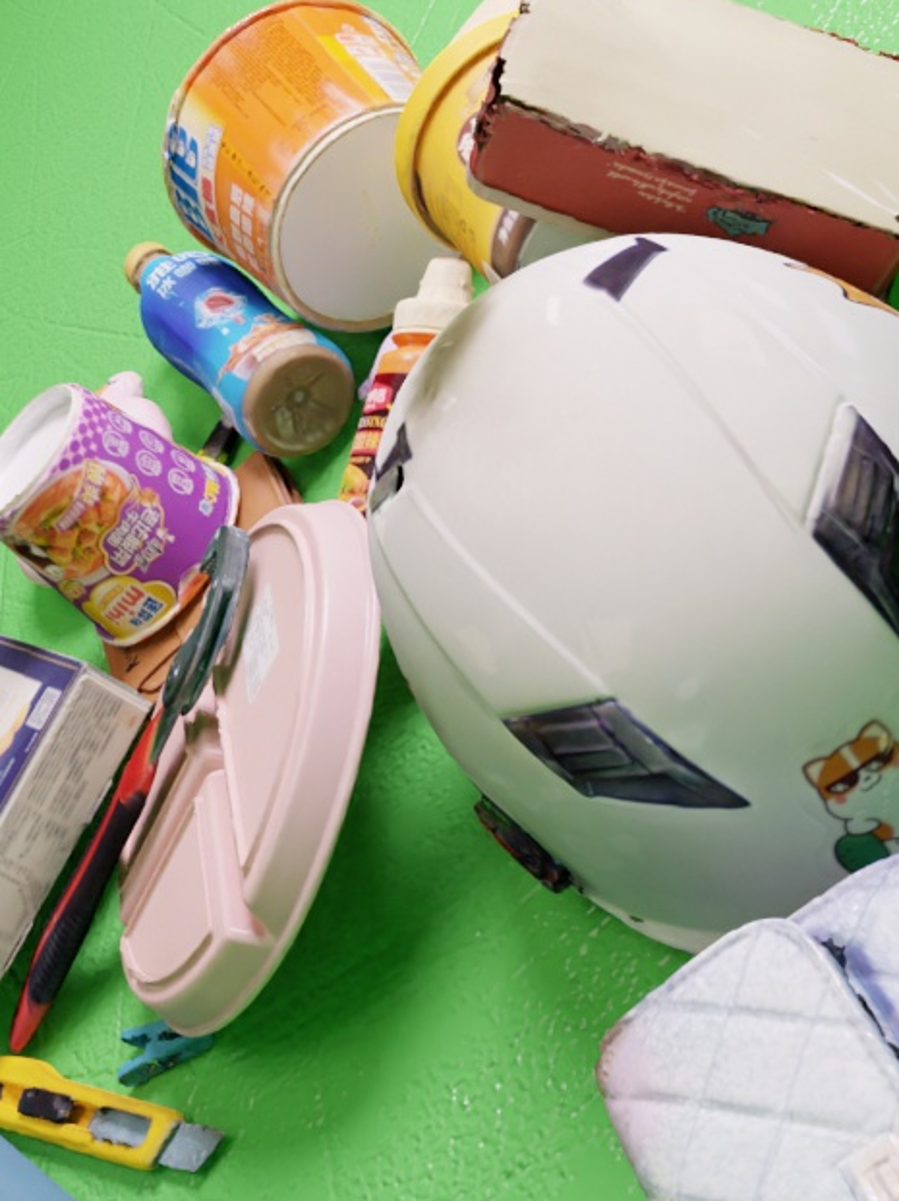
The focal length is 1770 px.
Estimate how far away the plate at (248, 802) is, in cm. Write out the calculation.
Edge pixels: (359, 511), (163, 1022)
True span ≈ 22.7 cm
Span in pixels = sqrt((359 - 163)^2 + (1022 - 511)^2) = 547 px
Distance = focal length * true span / span in pixels = 1770 * 22.7 / 547 = 73.5 cm
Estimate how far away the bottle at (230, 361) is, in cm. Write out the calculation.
Edge pixels: (125, 263), (340, 431)
True span ≈ 14.7 cm
Span in pixels = sqrt((340 - 125)^2 + (431 - 263)^2) = 273 px
Distance = focal length * true span / span in pixels = 1770 * 14.7 / 273 = 95.3 cm
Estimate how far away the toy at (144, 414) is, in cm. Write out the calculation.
Edge pixels: (161, 407), (22, 564)
True span ≈ 12.1 cm
Span in pixels = sqrt((161 - 22)^2 + (564 - 407)^2) = 210 px
Distance = focal length * true span / span in pixels = 1770 * 12.1 / 210 = 102.0 cm
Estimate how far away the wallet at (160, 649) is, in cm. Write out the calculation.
Edge pixels: (280, 465), (121, 681)
True span ≈ 13.5 cm
Span in pixels = sqrt((280 - 121)^2 + (681 - 465)^2) = 268 px
Distance = focal length * true span / span in pixels = 1770 * 13.5 / 268 = 89.2 cm
